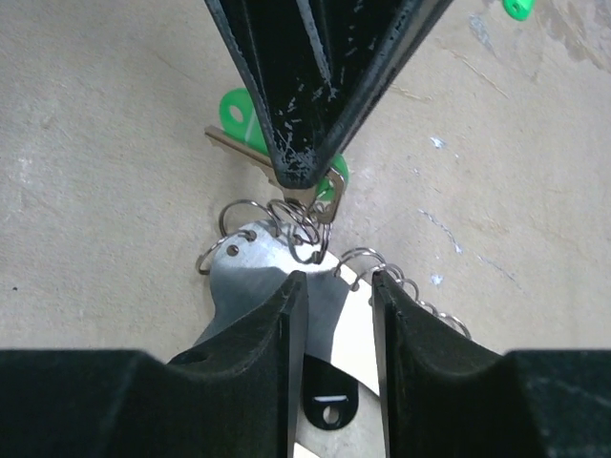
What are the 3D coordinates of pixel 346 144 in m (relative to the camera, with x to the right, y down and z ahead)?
(0.012, -0.024, 0.116)

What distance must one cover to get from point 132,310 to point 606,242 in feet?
0.843

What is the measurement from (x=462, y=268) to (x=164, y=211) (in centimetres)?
13.6

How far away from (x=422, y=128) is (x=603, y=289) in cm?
14.4

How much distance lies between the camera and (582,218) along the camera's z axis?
23.1 cm

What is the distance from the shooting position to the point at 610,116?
0.261 metres

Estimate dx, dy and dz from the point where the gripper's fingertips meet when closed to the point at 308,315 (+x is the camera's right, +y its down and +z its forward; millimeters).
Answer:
(-11, 16, 12)

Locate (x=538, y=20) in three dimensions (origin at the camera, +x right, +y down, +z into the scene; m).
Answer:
(0.153, -0.137, 0.259)

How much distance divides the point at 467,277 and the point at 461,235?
21 mm

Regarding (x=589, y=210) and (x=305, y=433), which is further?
(x=589, y=210)

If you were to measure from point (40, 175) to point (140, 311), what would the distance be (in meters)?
0.058

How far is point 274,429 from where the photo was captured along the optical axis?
79 mm

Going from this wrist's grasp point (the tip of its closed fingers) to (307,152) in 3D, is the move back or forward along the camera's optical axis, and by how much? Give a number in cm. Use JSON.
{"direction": "back", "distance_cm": 3.5}

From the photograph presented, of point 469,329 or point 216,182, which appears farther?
point 469,329

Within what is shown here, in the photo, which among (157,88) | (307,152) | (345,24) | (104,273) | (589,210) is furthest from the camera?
(589,210)

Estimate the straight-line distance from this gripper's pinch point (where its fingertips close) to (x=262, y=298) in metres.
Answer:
0.030

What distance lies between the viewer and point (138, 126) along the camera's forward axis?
16.5 cm

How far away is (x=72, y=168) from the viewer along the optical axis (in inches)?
6.07

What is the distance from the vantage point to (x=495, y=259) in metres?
0.204

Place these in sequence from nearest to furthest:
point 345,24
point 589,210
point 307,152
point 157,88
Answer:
point 345,24 < point 307,152 < point 157,88 < point 589,210

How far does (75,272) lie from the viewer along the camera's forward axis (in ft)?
0.483

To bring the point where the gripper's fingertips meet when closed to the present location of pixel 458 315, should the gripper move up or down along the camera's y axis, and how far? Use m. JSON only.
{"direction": "down", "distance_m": 0.023}

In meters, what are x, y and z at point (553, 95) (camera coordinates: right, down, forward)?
(0.155, -0.084, 0.246)

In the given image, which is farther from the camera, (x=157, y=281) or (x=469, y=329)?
(x=469, y=329)

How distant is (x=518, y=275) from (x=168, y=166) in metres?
0.175

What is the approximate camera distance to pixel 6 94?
15.4 centimetres

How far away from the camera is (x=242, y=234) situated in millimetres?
154
